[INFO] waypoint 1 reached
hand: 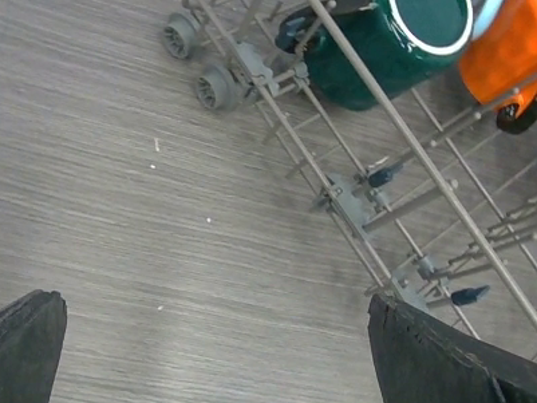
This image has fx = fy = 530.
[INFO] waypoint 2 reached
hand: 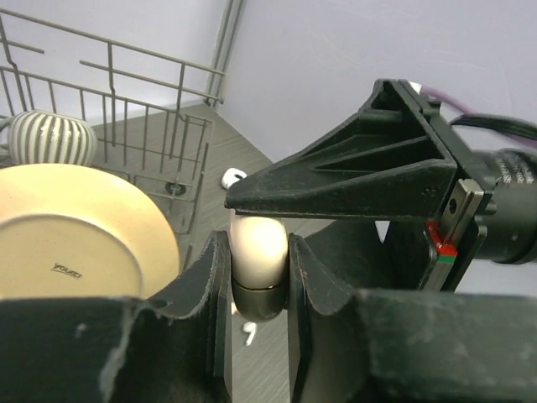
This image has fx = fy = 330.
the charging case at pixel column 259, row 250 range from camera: 11.8 centimetres
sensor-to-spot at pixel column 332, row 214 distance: 12.0 centimetres
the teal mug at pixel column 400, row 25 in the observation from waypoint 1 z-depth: 33.0 centimetres
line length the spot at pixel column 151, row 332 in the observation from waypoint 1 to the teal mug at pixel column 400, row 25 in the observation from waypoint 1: 24.8 centimetres
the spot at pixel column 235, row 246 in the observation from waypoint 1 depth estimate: 37.9 centimetres
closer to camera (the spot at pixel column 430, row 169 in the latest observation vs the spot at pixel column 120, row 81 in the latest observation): the spot at pixel column 430, row 169 in the latest observation
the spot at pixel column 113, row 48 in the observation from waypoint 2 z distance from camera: 60.3 centimetres
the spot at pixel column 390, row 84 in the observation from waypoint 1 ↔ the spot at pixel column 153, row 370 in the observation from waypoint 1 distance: 24.8 centimetres
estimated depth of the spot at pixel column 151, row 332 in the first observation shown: 33.9 centimetres
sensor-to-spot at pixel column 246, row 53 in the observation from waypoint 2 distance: 75.4 centimetres
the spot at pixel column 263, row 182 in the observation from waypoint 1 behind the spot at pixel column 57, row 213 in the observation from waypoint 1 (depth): 6.3 centimetres
